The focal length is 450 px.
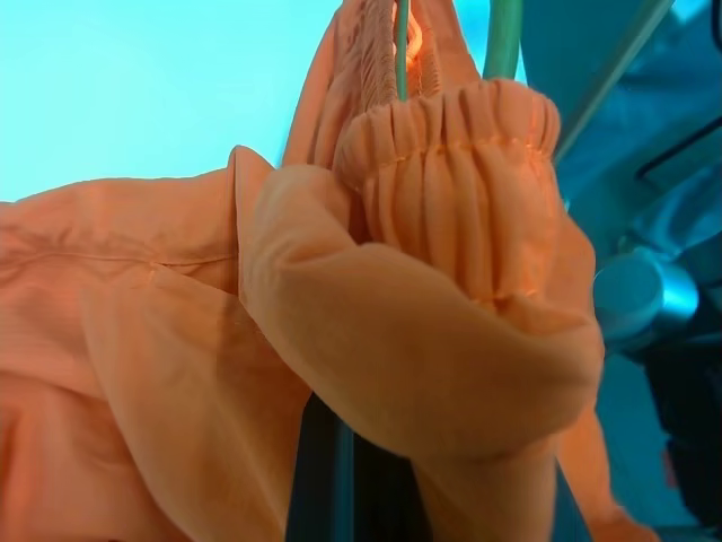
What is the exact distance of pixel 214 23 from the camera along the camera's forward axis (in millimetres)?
331

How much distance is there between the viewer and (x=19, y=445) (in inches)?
5.88

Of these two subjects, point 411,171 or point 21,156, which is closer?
point 411,171

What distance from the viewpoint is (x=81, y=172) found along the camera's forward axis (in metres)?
0.240

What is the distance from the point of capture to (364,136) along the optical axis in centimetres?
6.9

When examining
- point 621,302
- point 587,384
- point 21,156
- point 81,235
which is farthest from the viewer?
point 621,302

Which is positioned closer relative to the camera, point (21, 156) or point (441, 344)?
point (441, 344)

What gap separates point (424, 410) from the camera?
0.065m

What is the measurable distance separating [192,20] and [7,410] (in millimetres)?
296

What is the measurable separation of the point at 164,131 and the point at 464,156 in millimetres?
249

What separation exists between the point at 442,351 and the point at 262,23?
353 millimetres

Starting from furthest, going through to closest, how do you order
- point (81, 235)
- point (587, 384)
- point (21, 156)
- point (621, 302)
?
point (621, 302)
point (21, 156)
point (81, 235)
point (587, 384)

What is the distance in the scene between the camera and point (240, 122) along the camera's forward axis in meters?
0.280

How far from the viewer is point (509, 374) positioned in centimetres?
6.1

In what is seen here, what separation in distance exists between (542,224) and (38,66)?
33.8 centimetres

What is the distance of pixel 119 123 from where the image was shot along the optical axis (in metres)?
0.264

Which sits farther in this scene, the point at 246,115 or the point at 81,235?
the point at 246,115

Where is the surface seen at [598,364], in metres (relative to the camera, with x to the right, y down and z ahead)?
(0.035, 0.013, 0.064)

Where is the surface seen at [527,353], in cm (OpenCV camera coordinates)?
(2.3, 1.1, 6.1)

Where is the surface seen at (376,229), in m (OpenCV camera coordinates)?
(0.003, -0.007, 0.075)

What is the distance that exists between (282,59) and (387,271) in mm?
300

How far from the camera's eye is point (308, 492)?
63 mm
